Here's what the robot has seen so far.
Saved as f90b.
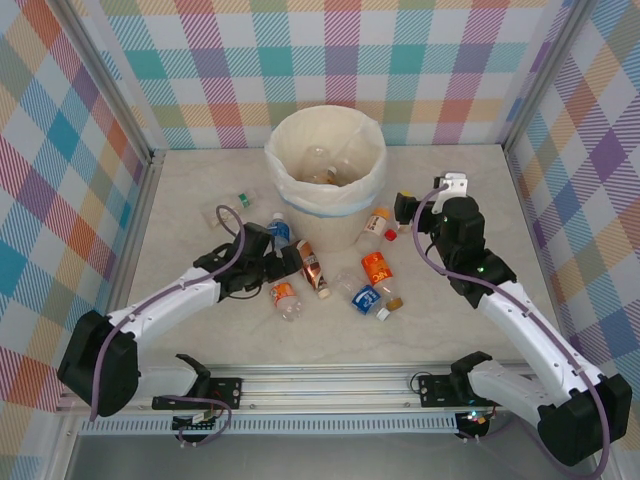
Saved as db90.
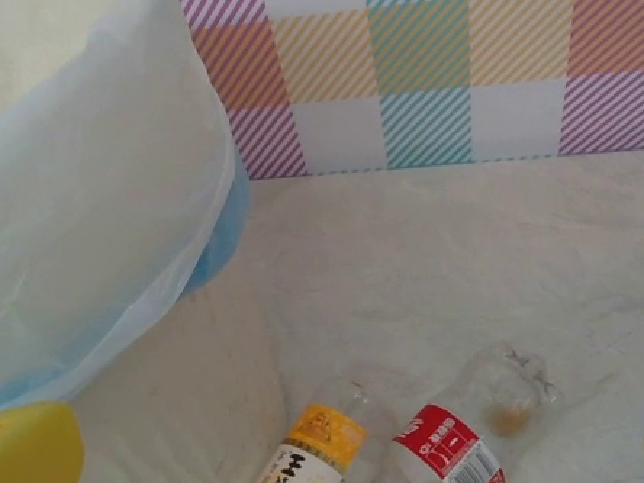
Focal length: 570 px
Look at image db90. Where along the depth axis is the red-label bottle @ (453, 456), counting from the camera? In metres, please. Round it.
0.31
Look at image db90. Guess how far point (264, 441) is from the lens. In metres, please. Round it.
0.35
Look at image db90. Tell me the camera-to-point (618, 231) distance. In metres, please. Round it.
0.47
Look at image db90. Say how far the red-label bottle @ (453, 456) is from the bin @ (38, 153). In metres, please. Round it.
0.25
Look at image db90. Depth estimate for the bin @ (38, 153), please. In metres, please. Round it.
0.15
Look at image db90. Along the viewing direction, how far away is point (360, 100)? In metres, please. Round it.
0.55
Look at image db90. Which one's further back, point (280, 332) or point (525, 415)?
point (280, 332)
